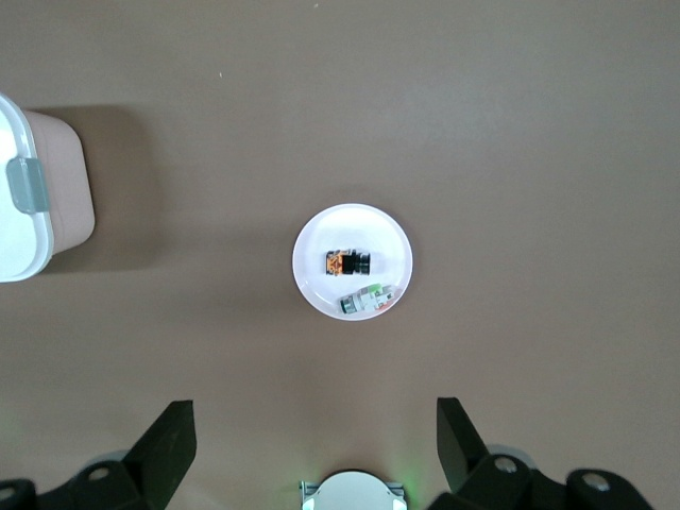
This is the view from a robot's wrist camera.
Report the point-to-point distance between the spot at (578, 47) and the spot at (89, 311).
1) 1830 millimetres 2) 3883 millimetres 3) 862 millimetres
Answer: 3
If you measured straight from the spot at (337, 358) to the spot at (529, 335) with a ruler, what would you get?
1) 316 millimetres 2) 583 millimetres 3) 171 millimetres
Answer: 1
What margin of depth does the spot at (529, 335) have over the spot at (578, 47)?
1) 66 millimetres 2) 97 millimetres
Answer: 2
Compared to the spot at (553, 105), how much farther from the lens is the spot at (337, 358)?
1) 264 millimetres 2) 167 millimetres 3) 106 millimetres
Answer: 3
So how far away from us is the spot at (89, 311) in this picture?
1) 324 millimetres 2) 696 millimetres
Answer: 2
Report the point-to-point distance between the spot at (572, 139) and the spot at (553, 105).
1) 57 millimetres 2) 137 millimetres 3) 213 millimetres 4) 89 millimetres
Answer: 1
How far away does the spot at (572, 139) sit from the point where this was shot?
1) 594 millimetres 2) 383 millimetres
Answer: 1
